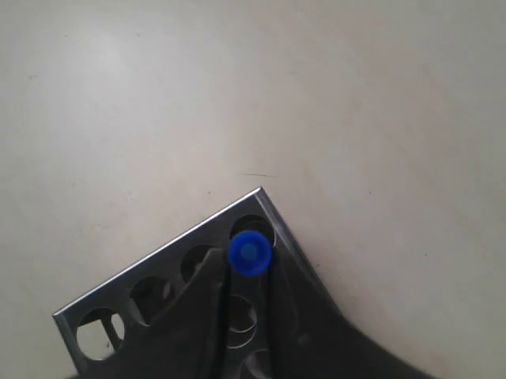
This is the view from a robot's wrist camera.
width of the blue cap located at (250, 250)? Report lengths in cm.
~1.1cm
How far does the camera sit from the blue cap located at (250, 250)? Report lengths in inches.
~4.0in
